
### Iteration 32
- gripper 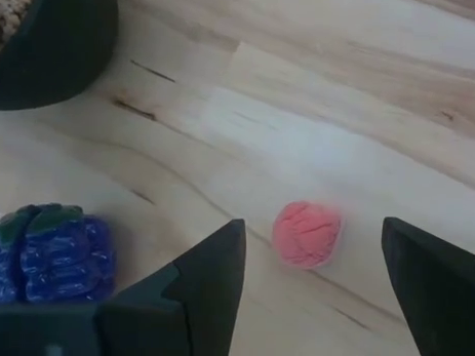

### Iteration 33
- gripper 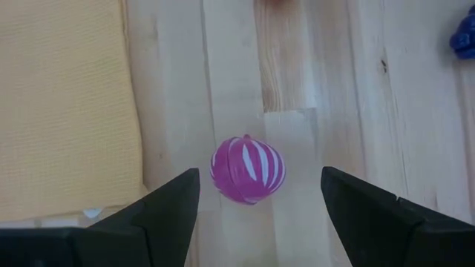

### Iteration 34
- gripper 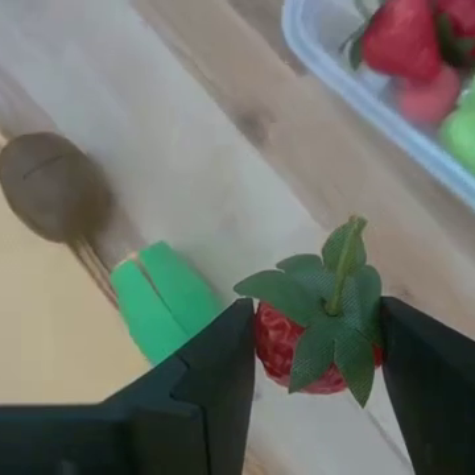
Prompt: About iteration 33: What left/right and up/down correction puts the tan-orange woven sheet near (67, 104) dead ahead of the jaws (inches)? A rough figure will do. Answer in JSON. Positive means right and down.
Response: {"right_in": -6, "down_in": 0}

